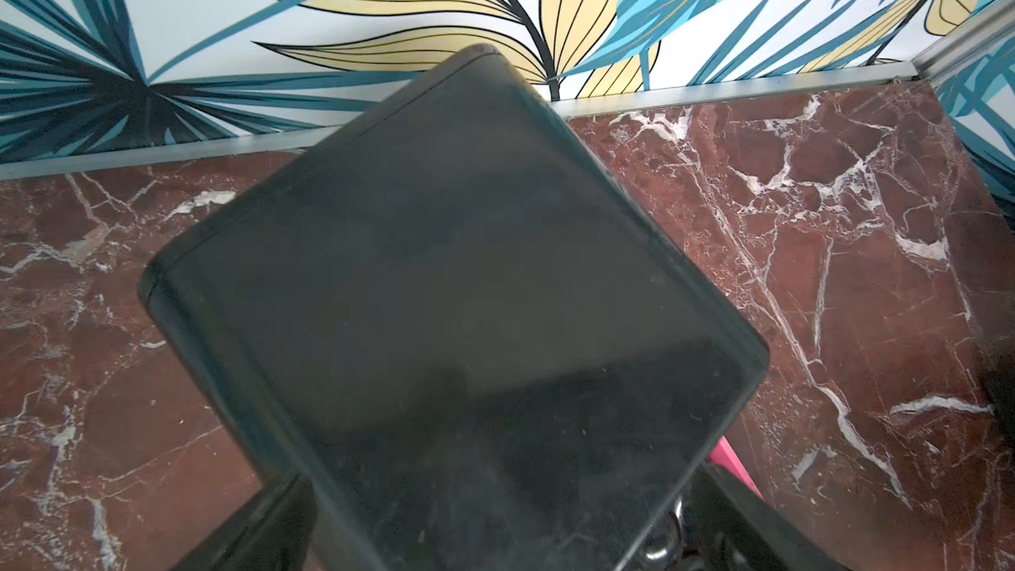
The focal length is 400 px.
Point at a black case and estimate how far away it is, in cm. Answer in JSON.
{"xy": [445, 330], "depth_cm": 15.3}
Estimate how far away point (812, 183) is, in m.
0.433
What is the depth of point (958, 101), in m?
0.531
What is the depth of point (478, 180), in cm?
17.2
